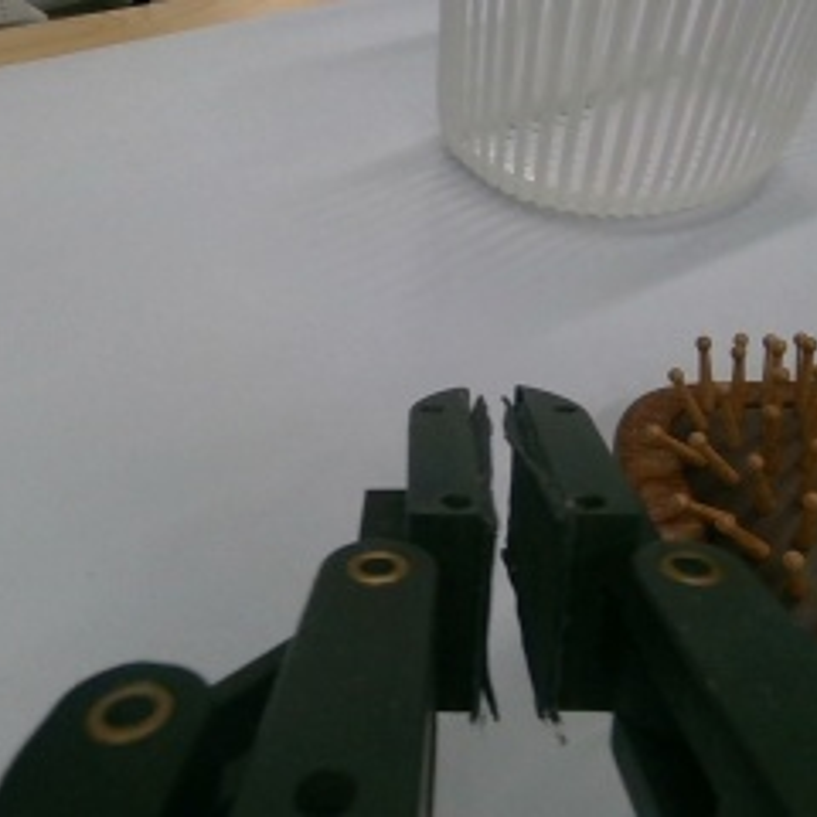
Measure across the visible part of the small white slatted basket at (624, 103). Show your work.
Physical span ≈ 11.1 cm
Edges: (440, 107), (801, 107)
Span in pixels = 801 − 440 = 361 px
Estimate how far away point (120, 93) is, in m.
0.286
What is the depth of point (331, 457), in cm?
17.1
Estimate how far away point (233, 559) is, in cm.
15.2
